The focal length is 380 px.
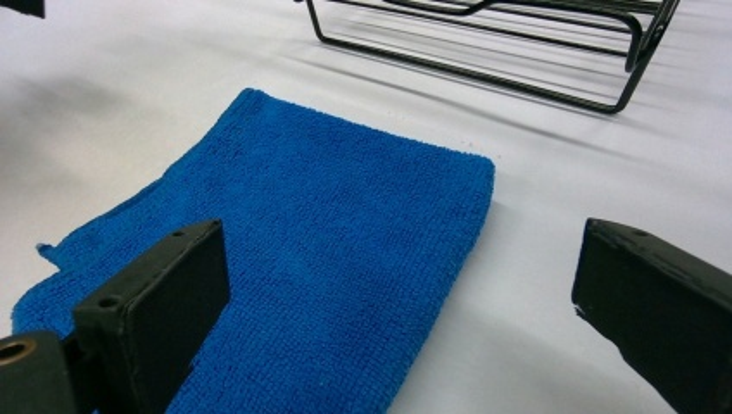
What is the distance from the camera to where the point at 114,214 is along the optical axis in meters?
0.18

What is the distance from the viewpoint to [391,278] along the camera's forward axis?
136 mm

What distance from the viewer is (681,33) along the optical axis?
215 mm

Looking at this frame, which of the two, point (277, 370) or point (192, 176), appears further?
point (192, 176)

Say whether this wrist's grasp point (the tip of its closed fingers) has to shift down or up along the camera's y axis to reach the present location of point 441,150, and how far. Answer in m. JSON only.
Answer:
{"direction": "up", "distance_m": 0.031}

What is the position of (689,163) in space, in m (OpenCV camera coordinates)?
(0.141, -0.019, 0.161)

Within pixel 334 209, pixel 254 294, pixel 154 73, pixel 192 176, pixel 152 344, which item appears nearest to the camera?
pixel 152 344

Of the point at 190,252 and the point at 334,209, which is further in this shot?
the point at 334,209

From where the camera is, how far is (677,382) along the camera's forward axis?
0.07 meters

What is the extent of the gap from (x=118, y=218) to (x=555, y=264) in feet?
0.63

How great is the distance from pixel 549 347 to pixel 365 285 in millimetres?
66

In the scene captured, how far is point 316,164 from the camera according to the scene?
0.18 metres

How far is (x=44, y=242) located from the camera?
7.62 inches

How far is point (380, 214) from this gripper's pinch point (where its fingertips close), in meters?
0.04

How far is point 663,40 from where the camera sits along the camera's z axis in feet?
0.70

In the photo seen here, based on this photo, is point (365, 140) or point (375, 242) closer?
point (375, 242)

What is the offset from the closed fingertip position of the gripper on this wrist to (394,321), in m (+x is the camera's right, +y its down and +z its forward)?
(0.001, 0.031, 0.010)

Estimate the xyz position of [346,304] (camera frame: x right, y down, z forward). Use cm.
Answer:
(-0.7, 3.5, 13.3)

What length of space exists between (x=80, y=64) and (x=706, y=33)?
0.45 m

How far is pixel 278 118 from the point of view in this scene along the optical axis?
199 millimetres

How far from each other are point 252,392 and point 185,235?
6.7cm

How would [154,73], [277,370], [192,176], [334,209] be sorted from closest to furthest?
1. [277,370]
2. [334,209]
3. [192,176]
4. [154,73]

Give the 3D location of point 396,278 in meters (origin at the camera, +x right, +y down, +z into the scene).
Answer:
(0.011, 0.026, 0.136)

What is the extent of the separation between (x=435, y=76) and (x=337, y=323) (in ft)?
0.53

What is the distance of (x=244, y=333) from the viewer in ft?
0.42

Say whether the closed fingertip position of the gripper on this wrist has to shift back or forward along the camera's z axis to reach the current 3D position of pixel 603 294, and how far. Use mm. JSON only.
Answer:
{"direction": "back", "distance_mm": 32}

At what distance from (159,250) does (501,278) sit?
11.7 cm
